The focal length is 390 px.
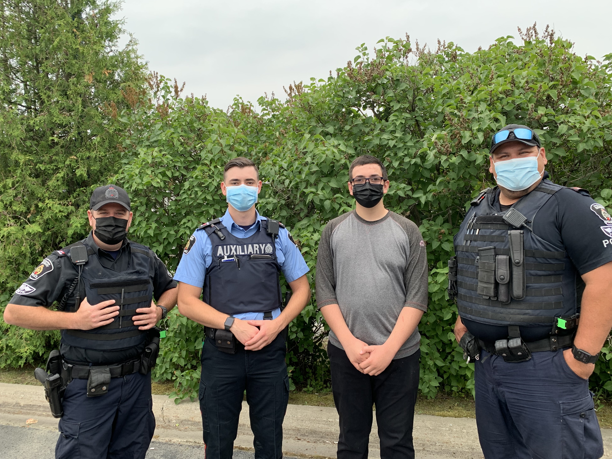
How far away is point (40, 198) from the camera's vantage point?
558 centimetres

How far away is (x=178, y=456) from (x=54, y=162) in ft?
14.4

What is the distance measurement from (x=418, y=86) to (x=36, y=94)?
5.41 m

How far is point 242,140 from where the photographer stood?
15.2ft

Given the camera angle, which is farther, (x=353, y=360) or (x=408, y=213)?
(x=408, y=213)

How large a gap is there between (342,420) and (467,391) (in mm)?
2070

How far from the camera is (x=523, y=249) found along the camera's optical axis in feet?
6.83

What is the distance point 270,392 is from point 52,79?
18.4 feet

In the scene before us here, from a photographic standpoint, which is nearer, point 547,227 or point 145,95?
point 547,227

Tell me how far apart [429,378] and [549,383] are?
1.85 meters

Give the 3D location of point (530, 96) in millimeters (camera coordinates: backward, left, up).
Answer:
(-3302, -1889, 1119)

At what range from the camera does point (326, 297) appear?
2.62 meters

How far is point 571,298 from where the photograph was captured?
81.3 inches

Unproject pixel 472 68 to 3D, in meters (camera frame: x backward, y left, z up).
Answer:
(-3.80, -1.61, 1.56)

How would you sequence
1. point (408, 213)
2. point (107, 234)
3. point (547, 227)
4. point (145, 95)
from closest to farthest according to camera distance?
point (547, 227)
point (107, 234)
point (408, 213)
point (145, 95)

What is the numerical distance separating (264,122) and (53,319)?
11.4 ft

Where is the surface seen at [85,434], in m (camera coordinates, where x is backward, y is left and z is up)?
(-2.32, 1.31, -1.22)

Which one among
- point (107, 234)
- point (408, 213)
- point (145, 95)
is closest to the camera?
point (107, 234)

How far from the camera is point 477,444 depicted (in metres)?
3.27

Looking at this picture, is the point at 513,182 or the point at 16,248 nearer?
the point at 513,182

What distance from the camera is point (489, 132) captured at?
3311 mm

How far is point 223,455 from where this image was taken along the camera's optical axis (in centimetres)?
259

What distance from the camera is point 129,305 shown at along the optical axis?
8.35 ft
